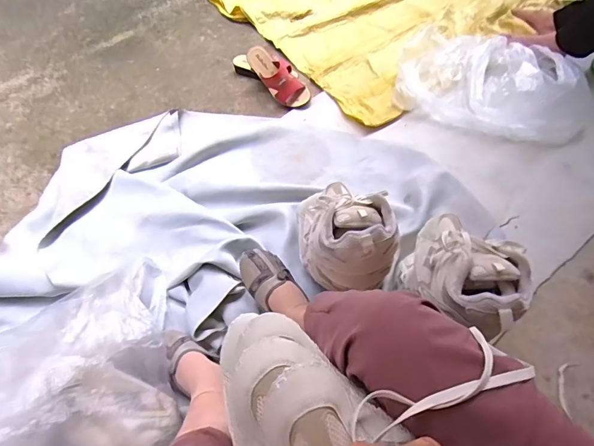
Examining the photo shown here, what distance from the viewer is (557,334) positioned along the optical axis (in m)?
0.80

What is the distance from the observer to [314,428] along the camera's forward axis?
0.29 m

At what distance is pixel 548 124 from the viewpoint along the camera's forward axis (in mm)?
1060

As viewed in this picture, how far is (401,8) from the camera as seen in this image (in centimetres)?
154.4

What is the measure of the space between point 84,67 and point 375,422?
1507 millimetres

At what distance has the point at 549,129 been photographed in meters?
1.07

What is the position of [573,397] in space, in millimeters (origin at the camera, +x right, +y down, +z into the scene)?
(491, 310, 724)

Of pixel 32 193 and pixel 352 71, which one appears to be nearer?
pixel 32 193

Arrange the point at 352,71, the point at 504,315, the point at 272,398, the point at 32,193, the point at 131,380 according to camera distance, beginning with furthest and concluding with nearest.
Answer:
the point at 352,71 > the point at 32,193 > the point at 131,380 > the point at 504,315 > the point at 272,398

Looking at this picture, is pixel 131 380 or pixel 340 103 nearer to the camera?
pixel 131 380

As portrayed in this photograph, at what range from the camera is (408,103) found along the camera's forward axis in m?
1.15

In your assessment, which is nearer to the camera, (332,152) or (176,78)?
(332,152)

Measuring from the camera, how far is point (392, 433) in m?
0.34

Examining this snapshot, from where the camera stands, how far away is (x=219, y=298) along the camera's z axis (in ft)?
2.62

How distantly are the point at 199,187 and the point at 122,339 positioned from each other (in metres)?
0.43

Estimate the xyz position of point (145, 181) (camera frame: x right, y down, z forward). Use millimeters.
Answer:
(-371, -101, 997)

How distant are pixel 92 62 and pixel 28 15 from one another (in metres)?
0.54

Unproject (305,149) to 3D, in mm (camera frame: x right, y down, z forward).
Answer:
(23, -199, 1099)

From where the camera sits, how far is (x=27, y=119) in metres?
1.25

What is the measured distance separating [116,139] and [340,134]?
61.2 cm

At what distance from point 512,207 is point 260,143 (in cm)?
65.4

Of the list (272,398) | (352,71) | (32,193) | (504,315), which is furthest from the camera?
(352,71)

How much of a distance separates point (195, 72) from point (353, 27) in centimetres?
59.1
